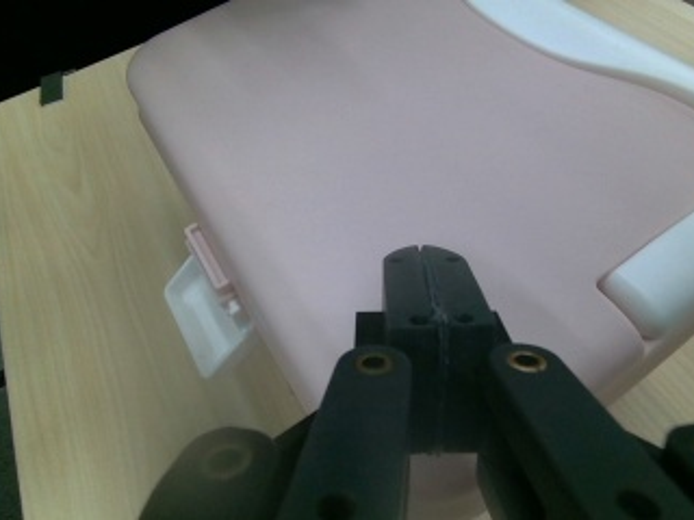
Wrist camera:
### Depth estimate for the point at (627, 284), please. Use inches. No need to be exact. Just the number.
4

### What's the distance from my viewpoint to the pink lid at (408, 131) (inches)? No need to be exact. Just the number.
6

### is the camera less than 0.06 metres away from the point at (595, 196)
No

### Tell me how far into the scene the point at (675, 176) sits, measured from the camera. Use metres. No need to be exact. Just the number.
0.10

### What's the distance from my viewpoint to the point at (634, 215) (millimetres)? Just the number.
101

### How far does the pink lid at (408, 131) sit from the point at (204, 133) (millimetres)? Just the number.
71

